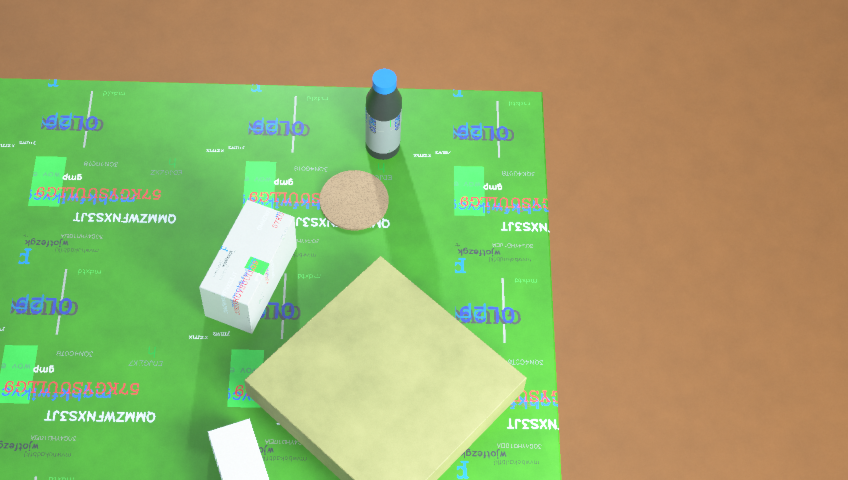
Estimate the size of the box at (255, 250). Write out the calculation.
Real size ≈ 15.0 cm
Edges: (220, 320), (276, 211)
Apparent size = √((276 − 220)² + (320 − 211)²) = 123 px
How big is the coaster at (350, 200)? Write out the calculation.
Real size ≈ 8.8 cm
Edges: (320, 200), (388, 200)
Apparent size = 388 − 320 = 68 px
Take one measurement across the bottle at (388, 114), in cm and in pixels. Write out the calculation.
Real size ≈ 4.4 cm
Edges: (366, 113), (401, 115)
Apparent size = √((401 − 366)² + (115 − 113)²) = 35 px
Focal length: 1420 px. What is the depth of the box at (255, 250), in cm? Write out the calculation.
Depth = focal length × real size / apparent size = 1420 × 15.0 / 123 = 173.2 cm
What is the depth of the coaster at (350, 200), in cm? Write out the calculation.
Depth = focal length × real size / apparent size = 1420 × 8.8 / 68 = 183.8 cm
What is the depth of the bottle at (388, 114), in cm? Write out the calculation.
Depth = focal length × real size / apparent size = 1420 × 4.4 / 35 = 178.5 cm
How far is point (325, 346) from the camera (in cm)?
169.4
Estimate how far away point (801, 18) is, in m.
3.114
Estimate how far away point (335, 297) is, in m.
1.728
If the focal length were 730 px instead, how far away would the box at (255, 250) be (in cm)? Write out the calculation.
Depth = focal length × real size / apparent size = 730 × 15.0 / 123 = 89.0 cm
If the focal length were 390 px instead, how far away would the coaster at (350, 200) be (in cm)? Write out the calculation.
Depth = focal length × real size / apparent size = 390 × 8.8 / 68 = 50.5 cm
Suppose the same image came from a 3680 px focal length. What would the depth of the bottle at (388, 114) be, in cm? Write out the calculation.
Depth = focal length × real size / apparent size = 3680 × 4.4 / 35 = 462.6 cm
